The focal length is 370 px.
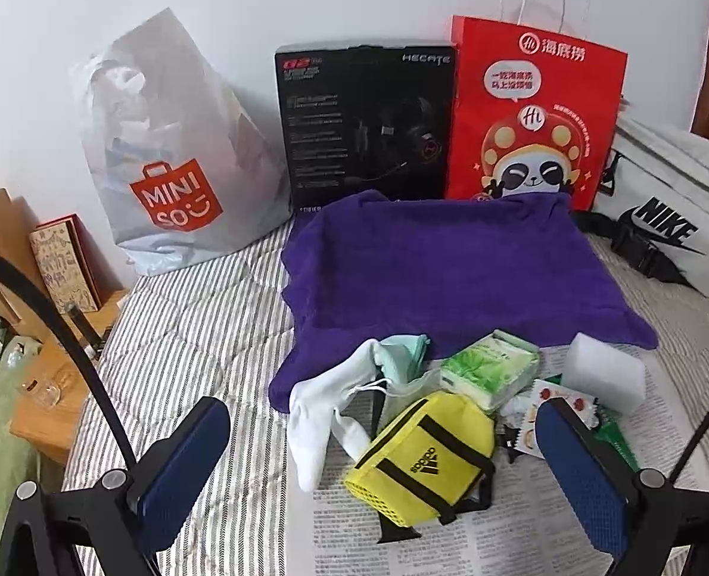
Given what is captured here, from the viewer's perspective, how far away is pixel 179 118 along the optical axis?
0.29m

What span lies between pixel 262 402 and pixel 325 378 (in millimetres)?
83

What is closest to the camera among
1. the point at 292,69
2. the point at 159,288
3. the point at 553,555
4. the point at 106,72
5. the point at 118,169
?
the point at 553,555

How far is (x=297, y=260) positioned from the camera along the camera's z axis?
0.41 metres

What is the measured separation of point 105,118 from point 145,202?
0.379ft

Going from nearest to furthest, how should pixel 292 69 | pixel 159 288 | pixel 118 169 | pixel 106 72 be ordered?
1. pixel 106 72
2. pixel 118 169
3. pixel 292 69
4. pixel 159 288

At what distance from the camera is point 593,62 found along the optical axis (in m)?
0.32

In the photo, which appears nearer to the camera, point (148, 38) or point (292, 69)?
point (148, 38)

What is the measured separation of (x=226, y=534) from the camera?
0.22 m

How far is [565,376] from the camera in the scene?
27.7 cm

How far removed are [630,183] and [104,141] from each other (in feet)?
2.11

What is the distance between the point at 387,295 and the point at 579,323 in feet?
0.66

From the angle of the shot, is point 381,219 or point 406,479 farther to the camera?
point 381,219

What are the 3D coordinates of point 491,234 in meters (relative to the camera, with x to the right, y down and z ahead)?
(0.178, -0.070, 0.451)

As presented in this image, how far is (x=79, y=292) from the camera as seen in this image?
0.63 metres

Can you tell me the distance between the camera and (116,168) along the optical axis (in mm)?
315

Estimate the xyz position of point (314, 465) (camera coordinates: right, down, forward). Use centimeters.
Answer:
(-3.0, 12.5, 23.6)

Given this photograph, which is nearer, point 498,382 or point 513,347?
point 498,382

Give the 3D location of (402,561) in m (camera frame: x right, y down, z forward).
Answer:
(0.029, 0.190, 0.201)

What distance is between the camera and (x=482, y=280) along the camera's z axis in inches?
15.47

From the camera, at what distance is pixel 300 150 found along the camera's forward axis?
434 millimetres

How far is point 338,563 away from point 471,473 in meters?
0.12

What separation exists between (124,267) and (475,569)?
77.9 cm
